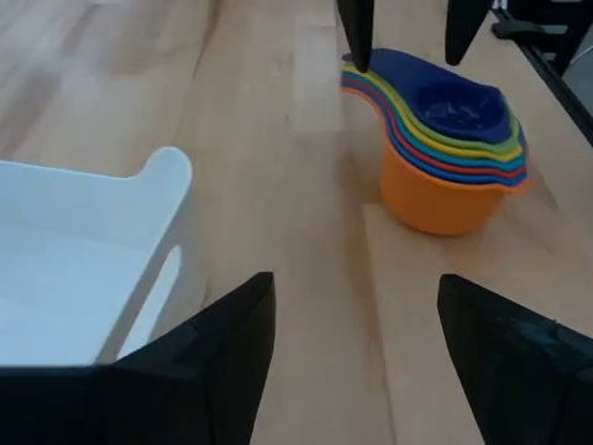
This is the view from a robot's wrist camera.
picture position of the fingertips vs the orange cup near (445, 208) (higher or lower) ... lower
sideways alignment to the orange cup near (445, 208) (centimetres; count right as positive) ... 5
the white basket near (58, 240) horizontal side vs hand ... left
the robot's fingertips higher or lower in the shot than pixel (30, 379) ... higher
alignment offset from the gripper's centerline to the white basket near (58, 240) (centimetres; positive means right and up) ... [-17, -3]
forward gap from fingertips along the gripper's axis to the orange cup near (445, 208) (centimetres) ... 12
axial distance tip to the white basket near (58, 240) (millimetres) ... 118
